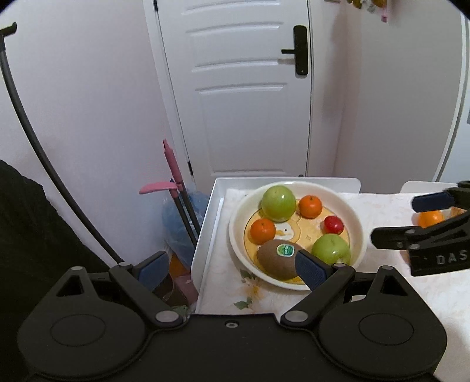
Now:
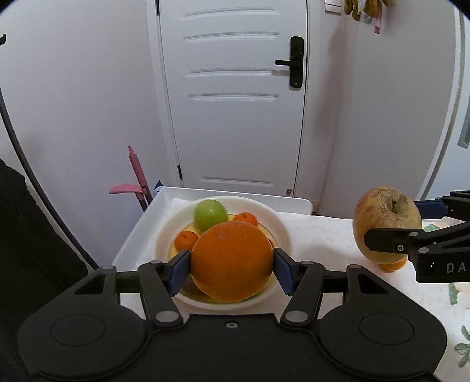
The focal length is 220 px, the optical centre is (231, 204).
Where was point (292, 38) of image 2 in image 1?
[295, 27]
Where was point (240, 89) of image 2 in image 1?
[247, 79]
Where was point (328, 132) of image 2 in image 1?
[336, 117]
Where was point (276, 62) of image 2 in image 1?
[282, 51]
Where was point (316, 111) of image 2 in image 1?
[323, 97]
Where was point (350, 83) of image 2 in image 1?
[355, 67]
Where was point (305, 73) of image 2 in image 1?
[310, 60]
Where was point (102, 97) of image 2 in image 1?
[110, 96]
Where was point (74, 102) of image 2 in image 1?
[84, 103]
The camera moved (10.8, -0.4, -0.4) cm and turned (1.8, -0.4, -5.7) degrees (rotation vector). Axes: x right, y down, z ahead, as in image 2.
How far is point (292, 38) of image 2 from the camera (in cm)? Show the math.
Match in image 1: (295, 27)
Lens distortion: too large to triangulate
Depth ≈ 79.9 cm
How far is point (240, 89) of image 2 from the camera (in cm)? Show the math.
Match in image 1: (247, 79)
Lens distortion: too large to triangulate
Depth ≈ 103.9 cm
